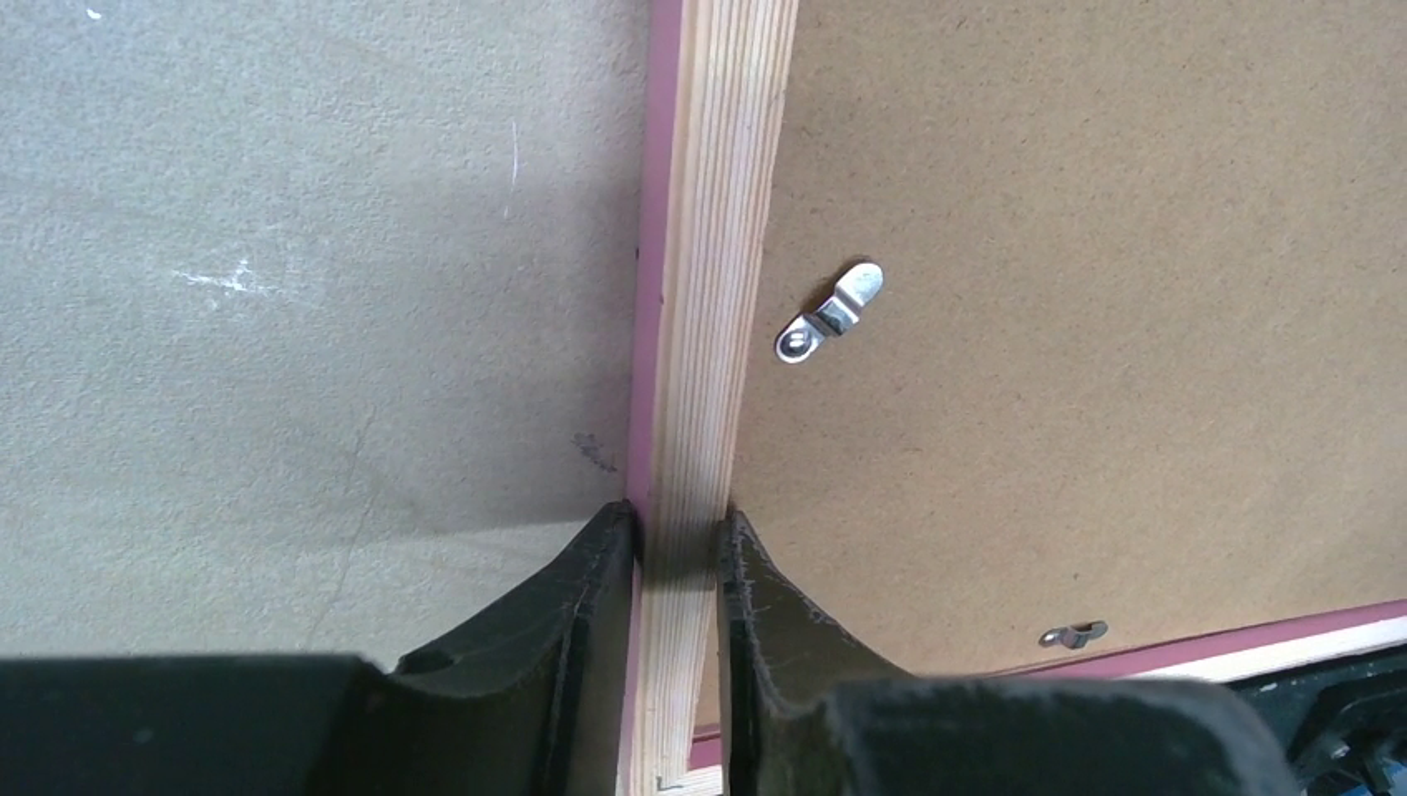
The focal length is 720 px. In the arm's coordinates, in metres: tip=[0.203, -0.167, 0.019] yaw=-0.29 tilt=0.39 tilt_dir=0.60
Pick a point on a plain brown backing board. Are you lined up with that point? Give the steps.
Plain brown backing board: at (1087, 440)
Going straight down, the gripper lands at: (669, 500)
Offset right in the picture ≈ 0.108 m
Offset up in the picture ≈ -0.002 m
Picture right, in the arm's axes = (cos(yaw), sin(yaw)) = (cos(-0.29), sin(-0.29)) = (0.958, -0.286)
Picture up, in the arm's axes = (-sin(yaw), cos(yaw)) = (0.286, 0.958)
Move = offset right × picture right + offset up × picture up = 0.108 × (0.958, -0.286) + (-0.002) × (0.286, 0.958) = (0.103, -0.033) m
Goal = tip + move = (0.203, -0.167) + (0.103, -0.033) = (0.306, -0.200) m
Distance to move = √(0.103² + (-0.033)²) = 0.108 m
Lined up (within 0.02 m)? 0.108 ≥ 0.02, so no
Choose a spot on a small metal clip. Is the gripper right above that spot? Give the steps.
Small metal clip: at (818, 324)
Going straight down, the gripper lands at: (669, 500)
Offset right in the picture ≈ 0.030 m
Offset up in the picture ≈ 0.039 m
Picture right, in the arm's axes = (cos(yaw), sin(yaw)) = (cos(-0.29), sin(-0.29)) = (0.958, -0.286)
Picture up, in the arm's axes = (-sin(yaw), cos(yaw)) = (0.286, 0.958)
Move = offset right × picture right + offset up × picture up = 0.030 × (0.958, -0.286) + 0.039 × (0.286, 0.958) = (0.040, 0.029) m
Goal = tip + move = (0.203, -0.167) + (0.040, 0.029) = (0.243, -0.138) m
Distance to move = √(0.040² + 0.029²) = 0.049 m
Lined up (within 0.02 m)? 0.049 ≥ 0.02, so no
